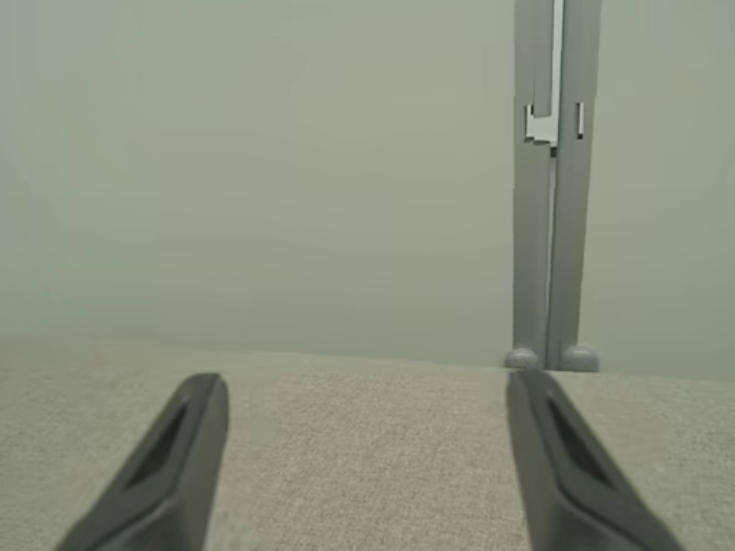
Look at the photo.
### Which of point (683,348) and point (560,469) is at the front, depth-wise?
point (560,469)

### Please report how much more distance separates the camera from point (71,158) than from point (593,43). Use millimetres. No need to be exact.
143

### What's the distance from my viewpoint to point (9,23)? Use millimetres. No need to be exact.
748

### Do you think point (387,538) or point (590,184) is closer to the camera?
point (387,538)

